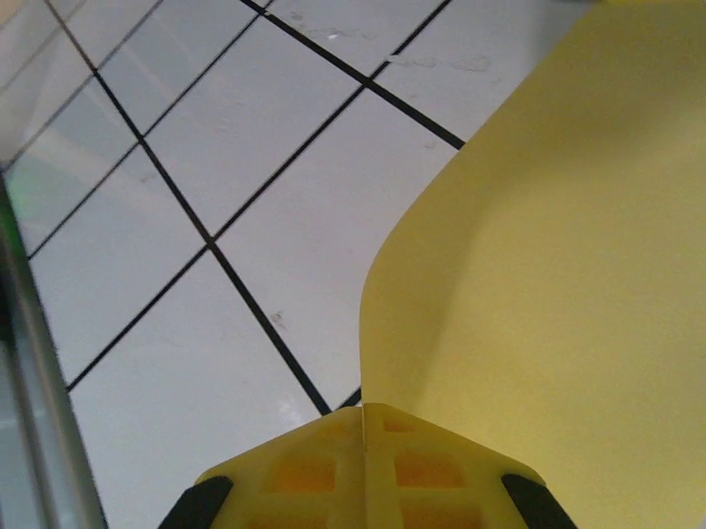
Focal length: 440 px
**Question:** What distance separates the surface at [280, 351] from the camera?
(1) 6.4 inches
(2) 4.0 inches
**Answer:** 1

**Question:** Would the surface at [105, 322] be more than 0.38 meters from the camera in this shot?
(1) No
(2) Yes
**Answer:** 1

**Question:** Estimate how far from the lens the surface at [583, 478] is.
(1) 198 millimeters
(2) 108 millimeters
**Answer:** 2

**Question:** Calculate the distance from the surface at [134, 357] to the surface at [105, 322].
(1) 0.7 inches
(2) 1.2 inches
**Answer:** 2

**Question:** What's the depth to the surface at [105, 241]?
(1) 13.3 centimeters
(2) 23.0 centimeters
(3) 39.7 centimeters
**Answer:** 2

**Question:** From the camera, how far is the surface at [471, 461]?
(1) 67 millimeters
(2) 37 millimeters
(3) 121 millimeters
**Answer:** 1

